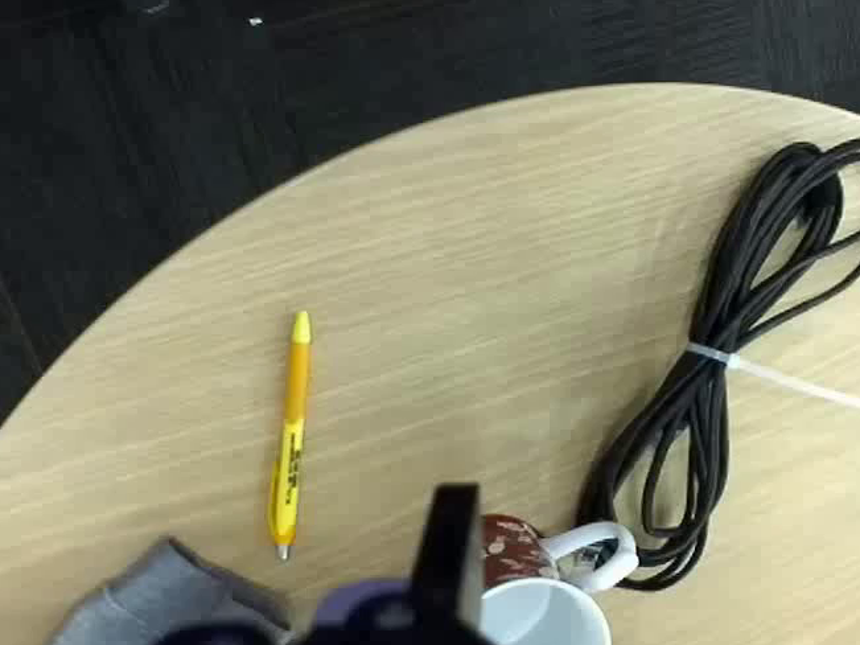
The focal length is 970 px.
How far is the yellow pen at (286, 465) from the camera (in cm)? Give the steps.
True span ≈ 13.7 cm
Opposite edges: (279, 558), (300, 311)
Span in pixels = sqrt((300 - 279)^2 + (558 - 311)^2) = 248 px
Distance = focal length * true span / span in pixels = 970 * 13.7 / 248 = 53.6 cm
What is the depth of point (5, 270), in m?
1.052
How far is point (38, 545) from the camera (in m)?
0.501
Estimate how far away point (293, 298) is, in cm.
50.8
